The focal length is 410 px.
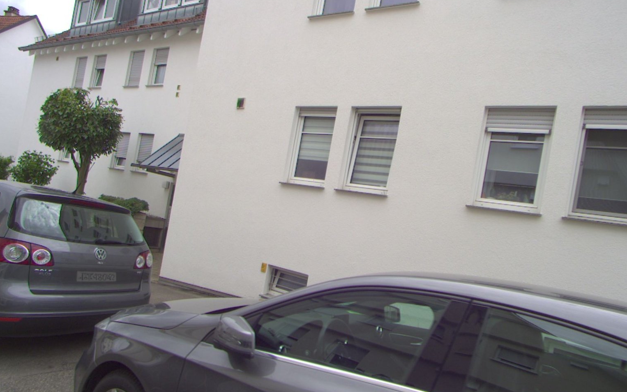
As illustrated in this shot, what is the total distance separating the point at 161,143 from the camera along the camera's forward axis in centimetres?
1304

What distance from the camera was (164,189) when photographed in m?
12.7

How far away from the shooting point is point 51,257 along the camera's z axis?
3.73 metres

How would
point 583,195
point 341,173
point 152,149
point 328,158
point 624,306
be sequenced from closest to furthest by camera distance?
point 624,306 → point 583,195 → point 341,173 → point 328,158 → point 152,149

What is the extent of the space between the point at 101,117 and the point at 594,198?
1161 centimetres

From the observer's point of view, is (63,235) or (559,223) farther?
(559,223)

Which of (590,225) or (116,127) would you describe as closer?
(590,225)

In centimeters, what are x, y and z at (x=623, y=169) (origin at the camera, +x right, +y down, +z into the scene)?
(359, -29, 456)

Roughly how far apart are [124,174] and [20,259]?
1097 cm

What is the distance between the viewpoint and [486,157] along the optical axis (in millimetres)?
5313

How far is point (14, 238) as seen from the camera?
3.61 metres

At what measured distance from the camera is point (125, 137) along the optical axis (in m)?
14.3

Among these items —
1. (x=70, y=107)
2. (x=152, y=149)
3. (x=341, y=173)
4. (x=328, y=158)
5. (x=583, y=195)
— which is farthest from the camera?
(x=152, y=149)

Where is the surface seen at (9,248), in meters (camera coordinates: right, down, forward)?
(-2.59, 0.44, 3.57)

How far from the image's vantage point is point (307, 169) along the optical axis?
297 inches

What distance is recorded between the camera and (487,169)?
5.29 meters

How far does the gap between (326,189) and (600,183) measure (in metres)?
3.65

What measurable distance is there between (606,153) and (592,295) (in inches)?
63.6

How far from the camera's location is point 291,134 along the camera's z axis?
7.03 meters

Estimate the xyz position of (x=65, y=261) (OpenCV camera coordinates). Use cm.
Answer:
(-225, 58, 376)

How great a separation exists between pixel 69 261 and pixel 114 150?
1177 centimetres

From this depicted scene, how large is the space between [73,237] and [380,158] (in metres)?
4.23
